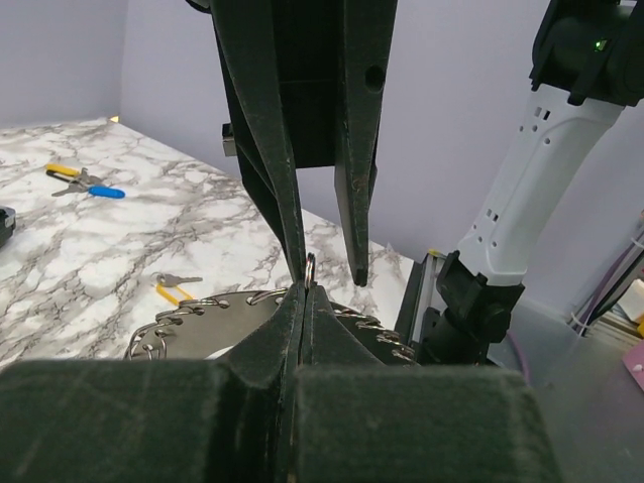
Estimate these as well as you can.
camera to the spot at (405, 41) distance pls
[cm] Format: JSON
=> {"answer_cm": 65.5}
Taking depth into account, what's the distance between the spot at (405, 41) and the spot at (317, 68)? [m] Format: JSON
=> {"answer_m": 0.572}
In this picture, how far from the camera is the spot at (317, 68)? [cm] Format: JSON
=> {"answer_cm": 16.5}
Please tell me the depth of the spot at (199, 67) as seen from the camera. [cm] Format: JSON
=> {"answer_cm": 78.6}
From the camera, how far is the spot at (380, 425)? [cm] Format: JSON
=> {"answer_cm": 3.0}
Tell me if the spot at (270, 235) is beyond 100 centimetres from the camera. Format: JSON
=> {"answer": false}
